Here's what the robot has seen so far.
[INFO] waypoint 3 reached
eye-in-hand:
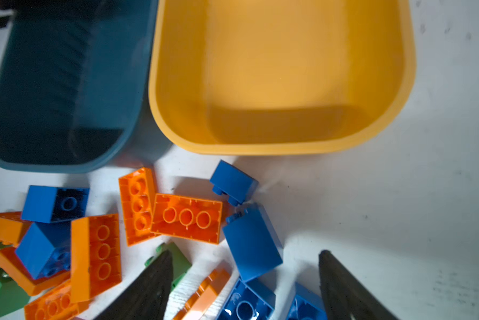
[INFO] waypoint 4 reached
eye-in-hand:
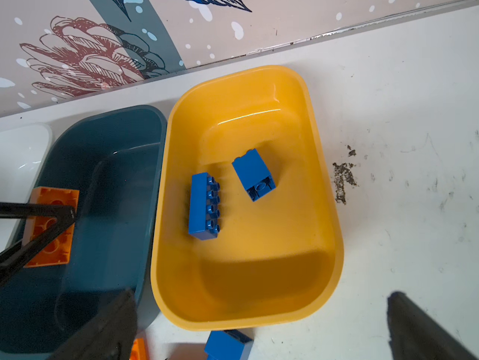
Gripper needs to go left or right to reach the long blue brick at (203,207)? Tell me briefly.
That's left.

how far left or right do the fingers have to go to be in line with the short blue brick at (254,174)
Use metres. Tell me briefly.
Just about 0.005 meters to the left.

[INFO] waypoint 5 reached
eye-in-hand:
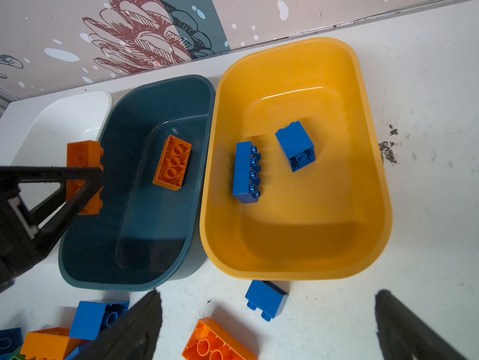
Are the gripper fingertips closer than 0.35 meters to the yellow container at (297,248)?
yep

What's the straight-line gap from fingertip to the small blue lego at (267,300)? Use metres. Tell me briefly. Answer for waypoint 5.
Around 0.113 meters to the small blue lego at (267,300).

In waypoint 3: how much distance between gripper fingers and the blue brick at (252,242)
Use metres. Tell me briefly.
0.037 meters, roughly.

